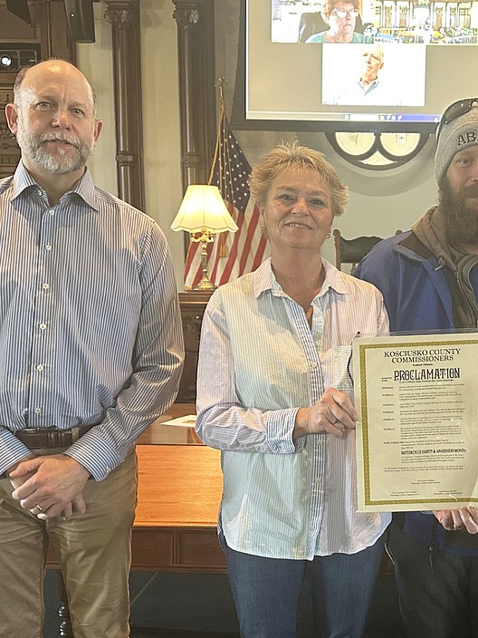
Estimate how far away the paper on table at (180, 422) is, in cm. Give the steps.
Edges: (160, 424), (195, 423)
Physical size: about 15.0 cm
Size in the image = sqrt((195 - 160)^2 + (424 - 423)^2) = 35 px
Focal length: about 720 px
Depth = focal length * physical size / size in the image = 720 * 15.0 / 35 = 308.6 cm
